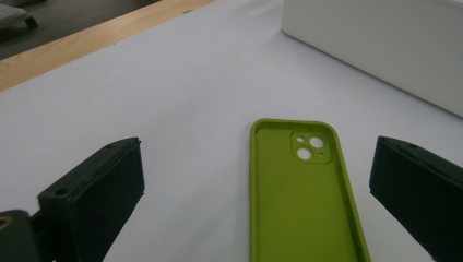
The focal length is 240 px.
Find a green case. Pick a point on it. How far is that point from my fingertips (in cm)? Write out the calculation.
Where the fingertips would meet: at (251, 146), depth: about 11.4 cm
Green case: at (306, 227), depth: about 16.7 cm
Forward = object depth - fingertip depth = 16.7 - 11.4 = 5.3 cm
Right of the fingertips: about 4.3 cm
Down from the fingertips: about 6.1 cm
Straight-line distance = sqrt(forward^2 + right^2 + down^2) = sqrt(5.3^2 + 4.3^2 + 6.1^2) = 9.2 cm
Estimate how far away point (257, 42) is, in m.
0.309
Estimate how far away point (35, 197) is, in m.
0.177
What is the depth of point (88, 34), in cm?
34.3
